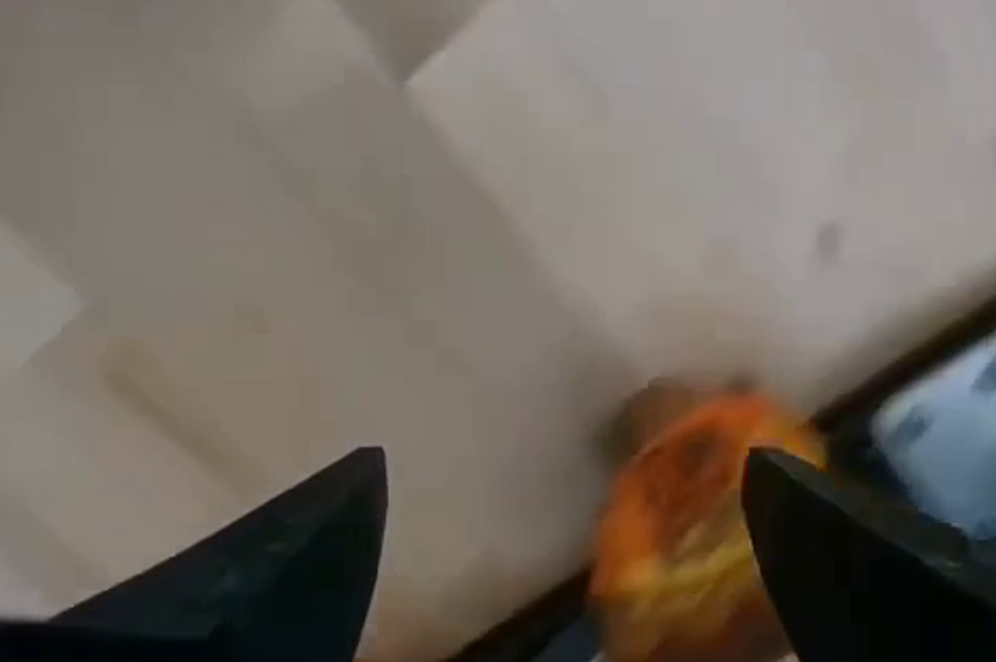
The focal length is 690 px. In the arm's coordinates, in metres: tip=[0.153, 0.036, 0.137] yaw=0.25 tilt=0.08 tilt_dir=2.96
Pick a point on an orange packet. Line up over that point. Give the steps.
Orange packet: pixel (684, 536)
Where the gripper would land: (573, 284)
Error right in the picture ≈ 0.032 m
Error up in the picture ≈ -0.056 m
Picture right, in the arm's axes = (cos(yaw), sin(yaw)) = (cos(0.25), sin(0.25)) = (0.969, 0.247)
Picture up, in the arm's axes = (-sin(yaw), cos(yaw)) = (-0.247, 0.969)
Move = error right × picture right + error up × picture up = 0.032 × (0.969, 0.247) + (-0.056) × (-0.247, 0.969) = (0.045, -0.046) m
Goal = tip + move = (0.153, 0.036) + (0.045, -0.046) = (0.198, -0.010) m
Length of the move = √(0.045² + (-0.046)²) = 0.064 m
Lined up to begin with (within 0.02 m)? 0.064 ≥ 0.02, so no
